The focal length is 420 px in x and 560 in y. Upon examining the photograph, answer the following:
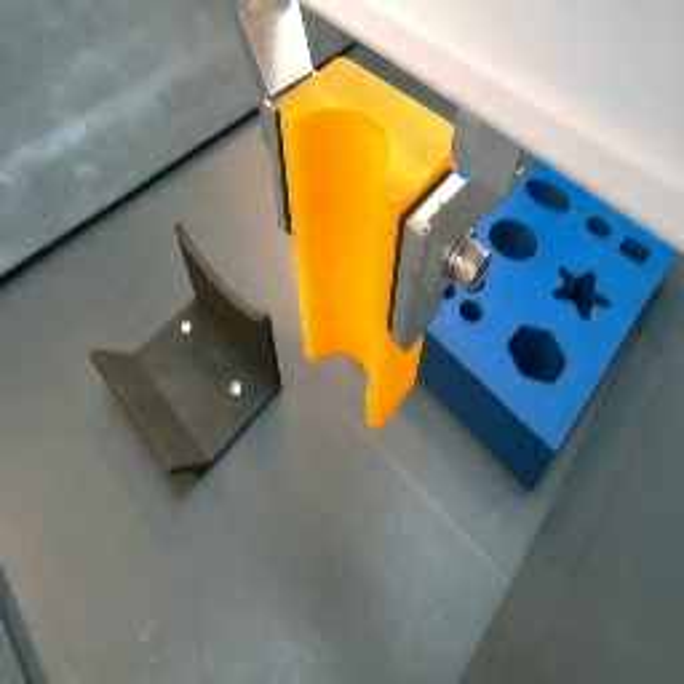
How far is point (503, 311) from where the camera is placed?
0.34m

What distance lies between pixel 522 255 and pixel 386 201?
0.33m

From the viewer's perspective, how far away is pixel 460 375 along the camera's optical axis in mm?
321

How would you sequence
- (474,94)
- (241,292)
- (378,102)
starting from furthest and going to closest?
(241,292)
(378,102)
(474,94)

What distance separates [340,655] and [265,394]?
0.16m

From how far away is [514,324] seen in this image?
1.083ft

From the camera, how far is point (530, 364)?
0.35m

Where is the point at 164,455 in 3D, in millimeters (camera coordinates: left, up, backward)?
(122, -61, -299)

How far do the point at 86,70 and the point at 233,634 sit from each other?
0.49m

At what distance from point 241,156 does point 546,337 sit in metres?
0.40

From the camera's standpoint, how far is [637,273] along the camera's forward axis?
353 millimetres

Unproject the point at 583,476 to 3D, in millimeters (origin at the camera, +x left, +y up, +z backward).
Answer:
(-183, -74, -303)

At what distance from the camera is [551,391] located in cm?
30.1

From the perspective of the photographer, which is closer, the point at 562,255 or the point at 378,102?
the point at 378,102

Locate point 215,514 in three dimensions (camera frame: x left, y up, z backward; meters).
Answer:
(0.090, -0.098, -0.316)

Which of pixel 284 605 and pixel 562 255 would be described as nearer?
pixel 284 605

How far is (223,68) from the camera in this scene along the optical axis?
555 mm

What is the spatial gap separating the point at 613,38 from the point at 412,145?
6.4cm

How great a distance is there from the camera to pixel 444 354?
32.5cm

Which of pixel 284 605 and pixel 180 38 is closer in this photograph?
pixel 284 605

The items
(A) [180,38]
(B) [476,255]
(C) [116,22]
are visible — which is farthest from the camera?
(A) [180,38]

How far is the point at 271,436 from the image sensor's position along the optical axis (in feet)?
1.14

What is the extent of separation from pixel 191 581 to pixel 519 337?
0.939ft
